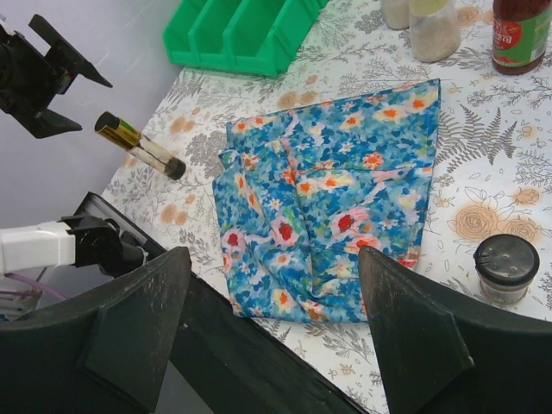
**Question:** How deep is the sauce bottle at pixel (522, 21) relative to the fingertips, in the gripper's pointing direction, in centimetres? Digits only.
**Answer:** 29.5

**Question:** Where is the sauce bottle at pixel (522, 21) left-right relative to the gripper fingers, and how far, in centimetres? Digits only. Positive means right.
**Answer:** 25.5

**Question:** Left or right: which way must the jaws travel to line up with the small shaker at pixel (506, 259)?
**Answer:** right

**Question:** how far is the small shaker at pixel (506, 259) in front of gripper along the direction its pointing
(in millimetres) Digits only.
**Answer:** 54

